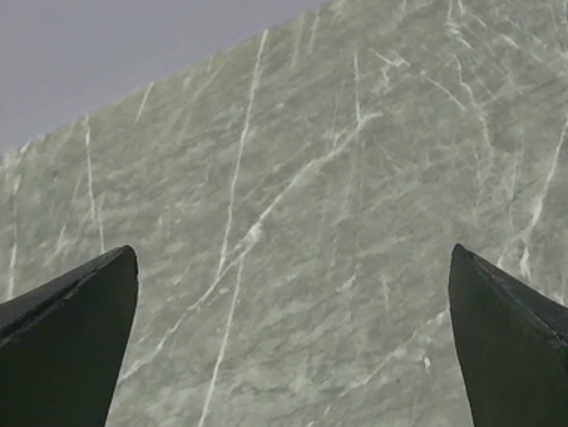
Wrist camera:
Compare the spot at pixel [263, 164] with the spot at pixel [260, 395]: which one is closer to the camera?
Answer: spot at pixel [260, 395]
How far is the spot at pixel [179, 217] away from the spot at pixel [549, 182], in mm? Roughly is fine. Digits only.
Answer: 316
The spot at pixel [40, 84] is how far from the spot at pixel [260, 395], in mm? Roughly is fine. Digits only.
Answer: 469
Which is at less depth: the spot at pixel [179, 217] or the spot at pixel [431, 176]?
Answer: spot at pixel [431, 176]
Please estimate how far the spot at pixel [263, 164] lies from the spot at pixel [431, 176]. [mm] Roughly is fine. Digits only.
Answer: 159
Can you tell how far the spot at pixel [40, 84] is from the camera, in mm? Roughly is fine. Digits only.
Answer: 681
